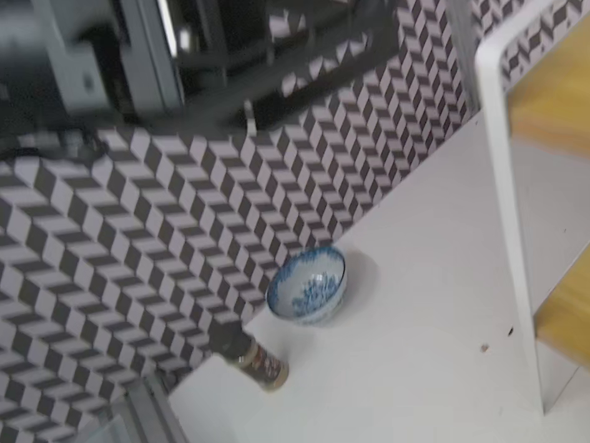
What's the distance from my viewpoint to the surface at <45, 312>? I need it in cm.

59.3 cm.

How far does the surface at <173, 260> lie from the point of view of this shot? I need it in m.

0.637 m.

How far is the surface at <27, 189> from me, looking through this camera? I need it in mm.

549 mm.

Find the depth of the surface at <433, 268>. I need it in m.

0.554 m.

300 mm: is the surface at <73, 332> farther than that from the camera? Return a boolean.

True

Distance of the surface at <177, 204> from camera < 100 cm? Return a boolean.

True

